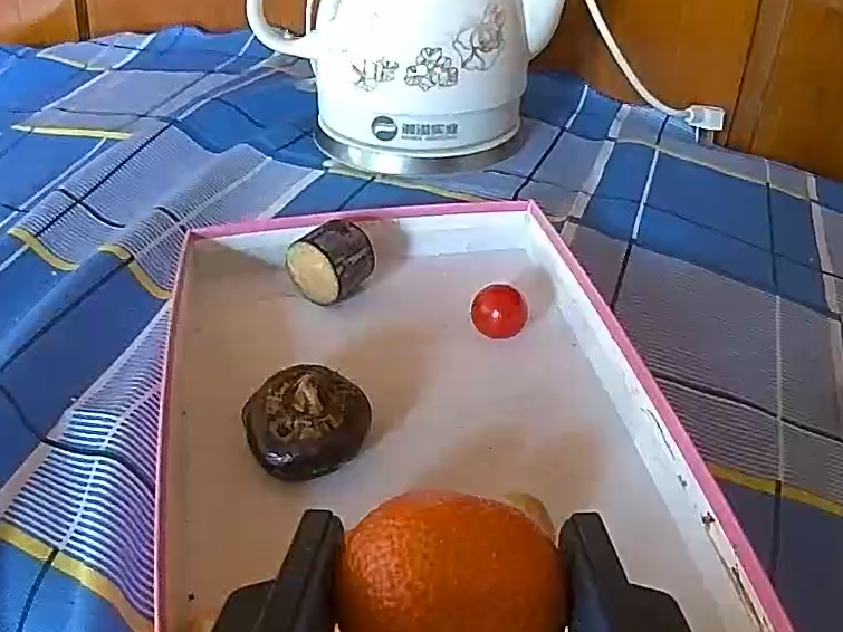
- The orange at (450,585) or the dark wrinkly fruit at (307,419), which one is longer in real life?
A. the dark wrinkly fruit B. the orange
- A. the dark wrinkly fruit
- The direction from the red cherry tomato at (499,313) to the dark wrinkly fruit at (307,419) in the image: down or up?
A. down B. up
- A. down
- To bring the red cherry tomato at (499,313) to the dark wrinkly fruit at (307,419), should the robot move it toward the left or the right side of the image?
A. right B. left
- B. left
